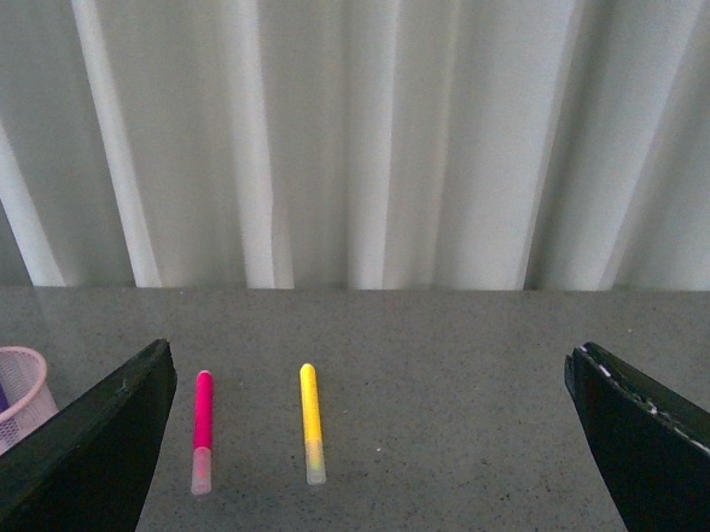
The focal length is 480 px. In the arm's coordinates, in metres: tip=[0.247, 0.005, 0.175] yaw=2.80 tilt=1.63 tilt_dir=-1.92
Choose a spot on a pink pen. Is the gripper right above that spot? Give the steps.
Pink pen: at (204, 390)
Going straight down, the gripper lands: below the image
Offset right in the image ≈ -0.132 m
Offset up in the image ≈ 0.277 m
Image right, in the arm's axes = (cos(yaw), sin(yaw)) = (cos(2.80), sin(2.80)) = (-0.942, 0.335)
Image up, in the arm's axes = (-sin(yaw), cos(yaw)) = (-0.335, -0.942)
Move = offset right · image right + offset up · image up = -0.132 · (-0.942, 0.335) + 0.277 · (-0.335, -0.942) = (0.032, -0.305) m
Target = tip + move = (0.247, 0.005) + (0.032, -0.305) = (0.279, -0.300) m
Length of the move = √(0.032² + (-0.305)²) = 0.307 m
Lined up (within 0.02 m)? 0.307 ≥ 0.02, so no
